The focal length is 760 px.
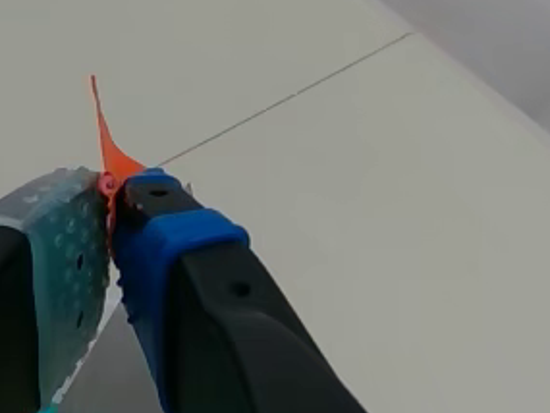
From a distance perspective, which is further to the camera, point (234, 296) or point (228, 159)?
point (228, 159)

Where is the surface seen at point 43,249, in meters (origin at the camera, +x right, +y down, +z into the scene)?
(-0.032, 0.006, 0.103)

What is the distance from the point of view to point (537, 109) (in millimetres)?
624

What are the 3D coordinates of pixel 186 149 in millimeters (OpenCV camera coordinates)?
(-45, -28, 372)

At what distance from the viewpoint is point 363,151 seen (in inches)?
16.38

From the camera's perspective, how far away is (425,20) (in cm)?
64.7

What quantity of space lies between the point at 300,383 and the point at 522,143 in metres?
0.425

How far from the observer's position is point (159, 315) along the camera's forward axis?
10.4 centimetres

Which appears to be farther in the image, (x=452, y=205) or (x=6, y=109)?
(x=452, y=205)

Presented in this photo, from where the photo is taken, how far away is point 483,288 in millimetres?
386

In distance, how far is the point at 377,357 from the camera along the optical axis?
339mm

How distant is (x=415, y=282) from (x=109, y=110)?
171 mm

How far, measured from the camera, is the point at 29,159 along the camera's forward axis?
1.099 feet

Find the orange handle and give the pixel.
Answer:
(107, 153)

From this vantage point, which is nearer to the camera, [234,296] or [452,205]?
[234,296]

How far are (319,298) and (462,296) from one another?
0.077 metres

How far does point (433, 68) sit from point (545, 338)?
0.610 ft

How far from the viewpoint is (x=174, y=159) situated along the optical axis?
14.41 inches
